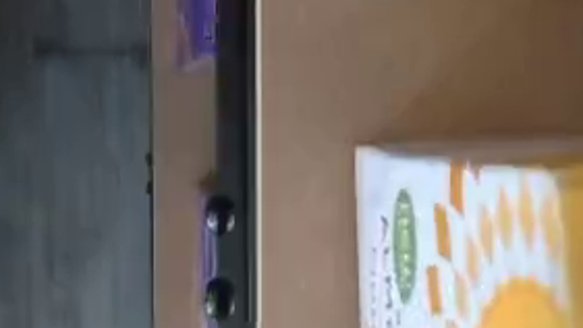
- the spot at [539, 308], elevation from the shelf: 12.4 centimeters.
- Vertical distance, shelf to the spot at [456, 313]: 8.9 centimeters.
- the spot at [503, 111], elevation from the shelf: 0.0 centimeters.
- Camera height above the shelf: 26.6 centimeters.
